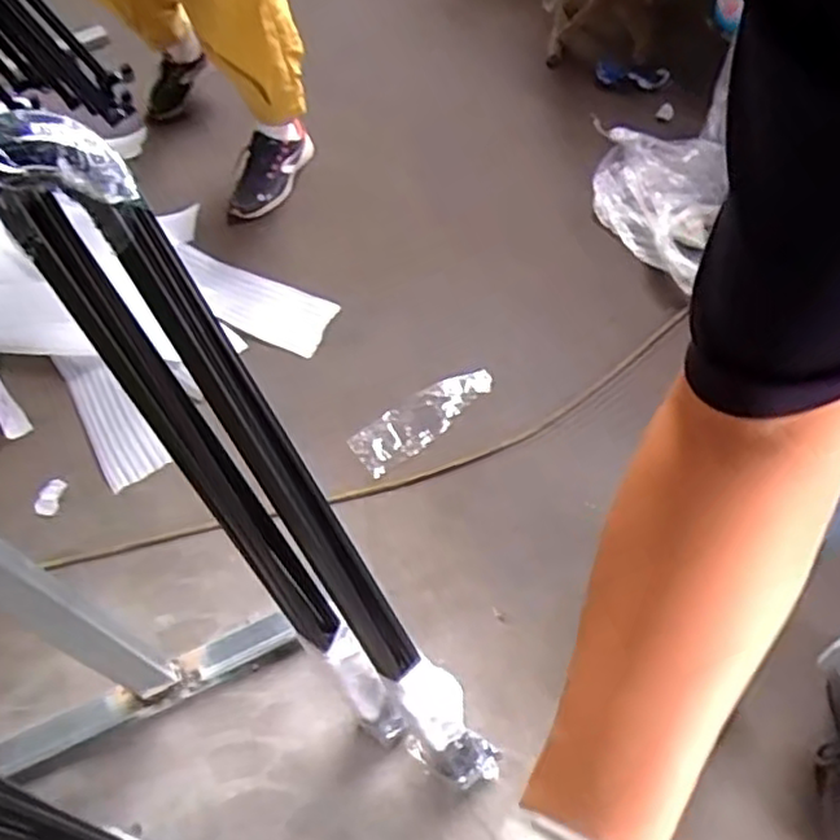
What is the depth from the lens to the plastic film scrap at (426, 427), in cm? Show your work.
Edge pixels: (359, 462), (487, 371)
Real size across the line of sight ≈ 26.9 cm
Apparent size = sqrt((487 - 359)^2 + (462 - 371)^2) = 157 px
Focal length ≈ 760 px
Depth = focal length * real size / apparent size = 760 * 26.9 / 157 = 130.2 cm
